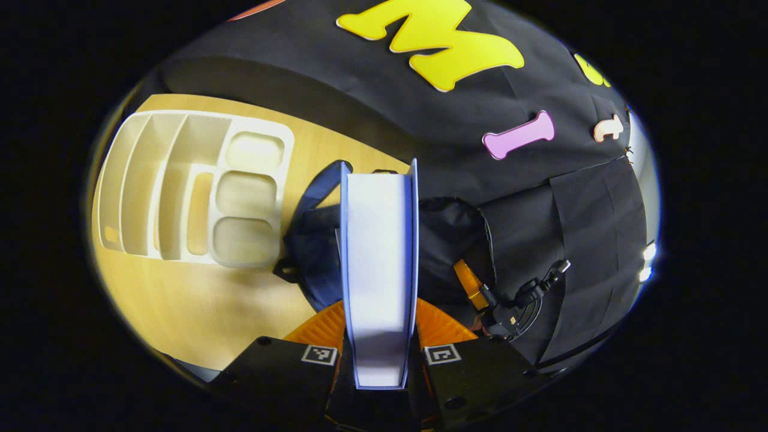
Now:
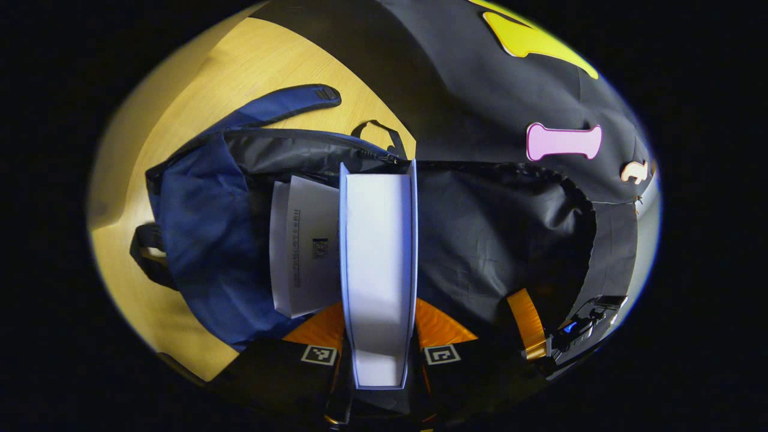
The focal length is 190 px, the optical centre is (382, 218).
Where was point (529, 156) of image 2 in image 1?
[495, 157]
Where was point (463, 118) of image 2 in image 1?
[434, 148]
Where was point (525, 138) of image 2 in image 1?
[485, 147]
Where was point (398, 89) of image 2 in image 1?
[383, 143]
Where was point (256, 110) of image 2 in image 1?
[313, 193]
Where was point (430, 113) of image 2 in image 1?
[411, 151]
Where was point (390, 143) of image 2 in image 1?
hidden
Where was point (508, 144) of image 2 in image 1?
[476, 152]
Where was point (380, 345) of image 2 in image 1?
moved
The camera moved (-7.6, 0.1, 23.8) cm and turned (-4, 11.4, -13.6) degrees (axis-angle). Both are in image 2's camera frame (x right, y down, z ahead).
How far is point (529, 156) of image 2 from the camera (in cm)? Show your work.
In image 1: (495, 157)
Lens distortion: too large to triangulate
Depth ≈ 40.6 cm
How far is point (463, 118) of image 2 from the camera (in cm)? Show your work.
In image 1: (434, 148)
Lens distortion: too large to triangulate
Depth ≈ 38.8 cm
